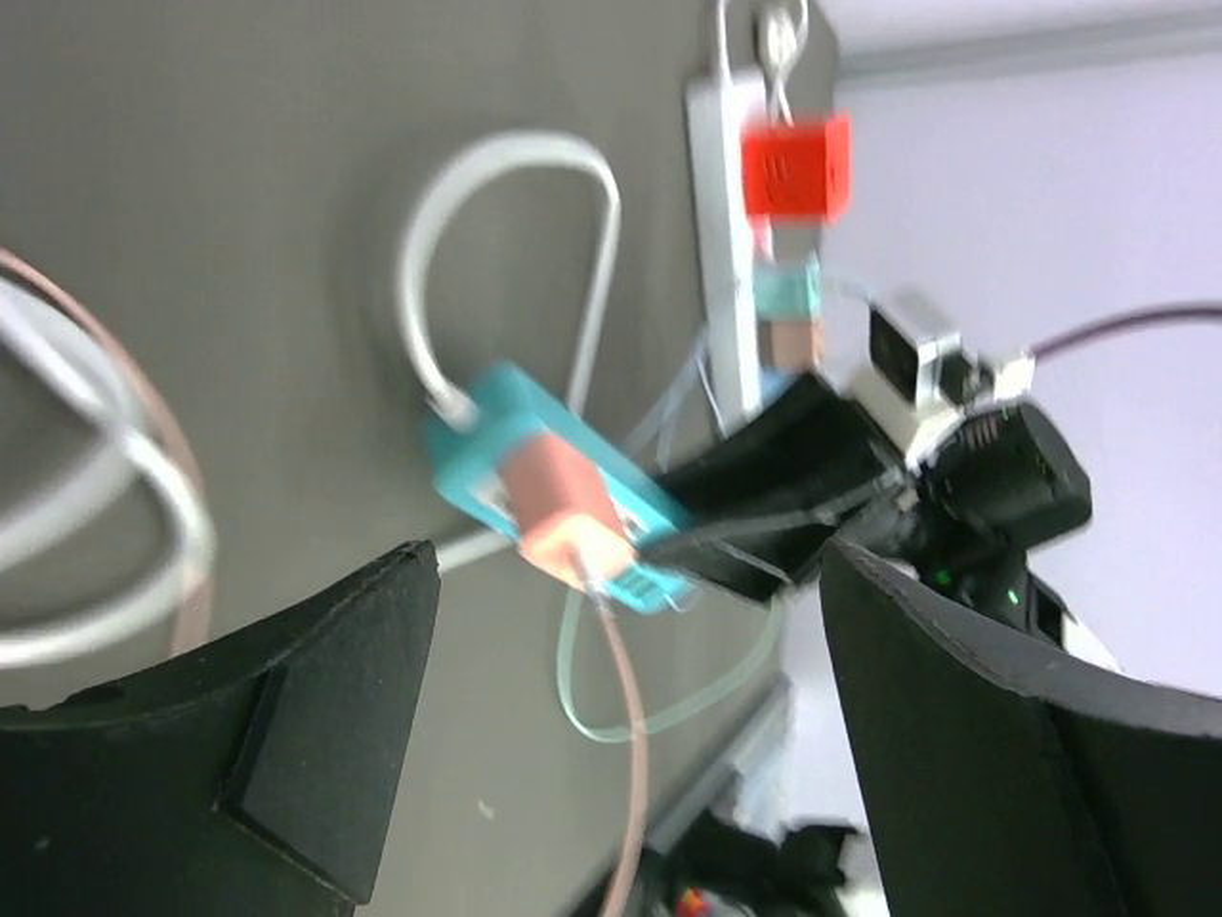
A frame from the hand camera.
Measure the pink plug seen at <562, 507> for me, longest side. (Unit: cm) ~5.2 cm
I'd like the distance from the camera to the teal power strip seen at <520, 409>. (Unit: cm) ~27.1 cm
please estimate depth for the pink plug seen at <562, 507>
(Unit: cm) ~24.5 cm
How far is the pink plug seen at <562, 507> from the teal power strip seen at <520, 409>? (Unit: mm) ~46 mm
